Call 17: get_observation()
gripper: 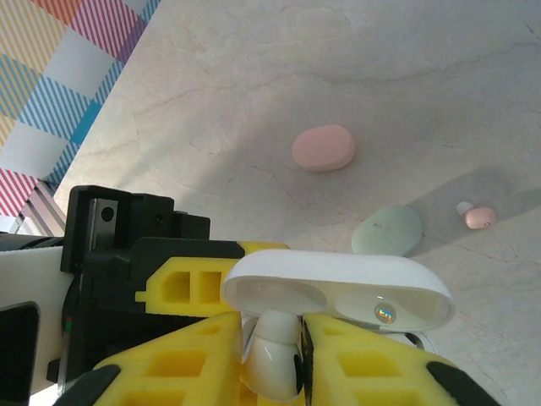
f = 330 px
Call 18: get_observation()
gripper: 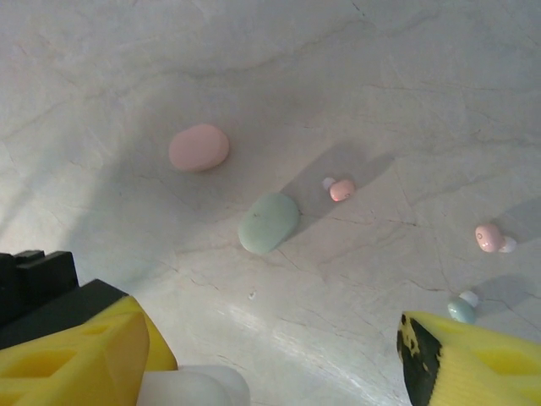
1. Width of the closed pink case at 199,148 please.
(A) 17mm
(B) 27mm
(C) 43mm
(C)
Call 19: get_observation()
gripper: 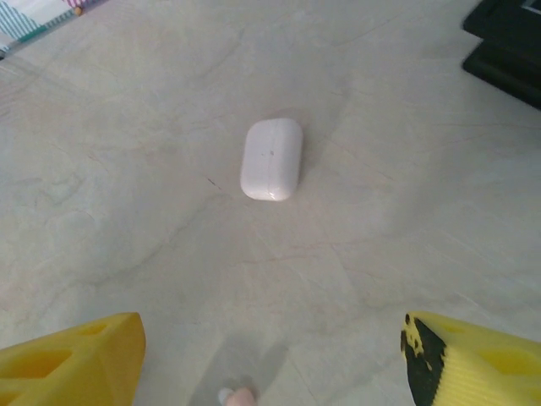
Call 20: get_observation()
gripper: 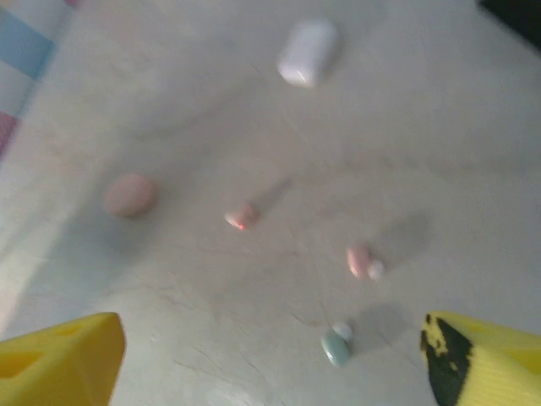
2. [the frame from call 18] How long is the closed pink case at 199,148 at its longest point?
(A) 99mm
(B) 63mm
(B)
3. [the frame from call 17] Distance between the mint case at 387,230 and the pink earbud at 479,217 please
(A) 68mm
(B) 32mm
(A)
